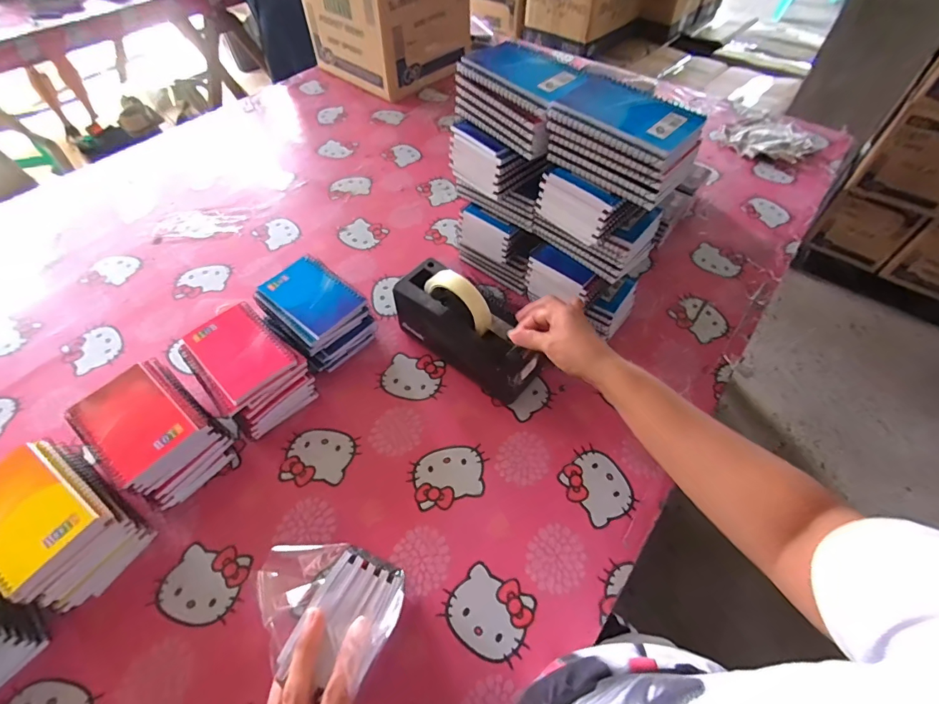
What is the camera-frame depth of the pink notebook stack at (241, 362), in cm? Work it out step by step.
Opposite edges: (216, 315), (285, 421)
Physical size parallel to the image plane ≈ 16.0 cm
Size in pixels = √((285 - 216)² + (421 - 315)²) = 126 px
Focal length ≈ 430 px
Distance from the camera = focal length × physical size / size in pixels = 430 × 16.0 / 126 = 54.6 cm
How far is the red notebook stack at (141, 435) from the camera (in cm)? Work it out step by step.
Opposite edges: (112, 379), (196, 491)
Physical size parallel to the image plane ≈ 16.0 cm
Size in pixels = √((196 - 112)² + (491 - 379)²) = 140 px
Distance from the camera = focal length × physical size / size in pixels = 430 × 16.0 / 140 = 49.1 cm
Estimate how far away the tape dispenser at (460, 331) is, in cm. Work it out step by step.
Opposite edges: (401, 278), (533, 379)
Physical size parallel to the image plane ≈ 21.3 cm
Size in pixels = √((533 - 401)² + (379 - 278)²) = 166 px
Distance from the camera = focal length × physical size / size in pixels = 430 × 21.3 / 166 = 55.2 cm
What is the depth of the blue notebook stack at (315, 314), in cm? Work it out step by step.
Opposite edges: (277, 273), (356, 354)
Physical size parallel to the image plane ≈ 15.6 cm
Size in pixels = √((356 - 277)² + (354 - 273)²) = 113 px
Distance from the camera = focal length × physical size / size in pixels = 430 × 15.6 / 113 = 59.4 cm
